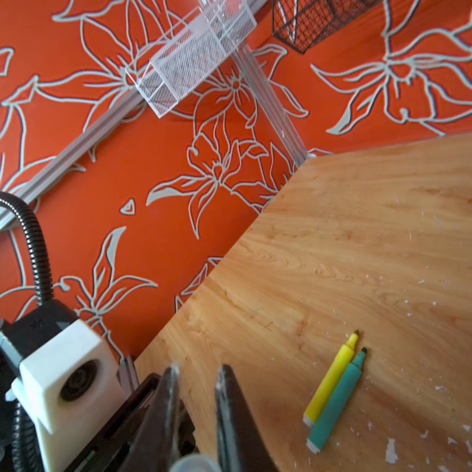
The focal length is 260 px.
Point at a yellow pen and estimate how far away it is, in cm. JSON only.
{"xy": [313, 412], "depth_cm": 30.1}
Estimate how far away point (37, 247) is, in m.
0.166
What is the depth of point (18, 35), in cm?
53.4
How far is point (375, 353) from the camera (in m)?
0.312
